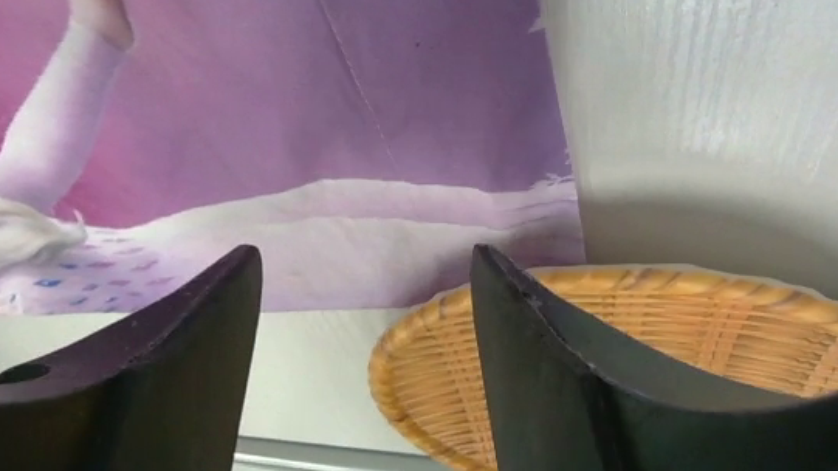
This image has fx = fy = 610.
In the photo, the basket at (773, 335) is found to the right of the gripper.
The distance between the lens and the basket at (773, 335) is seventeen centimetres.
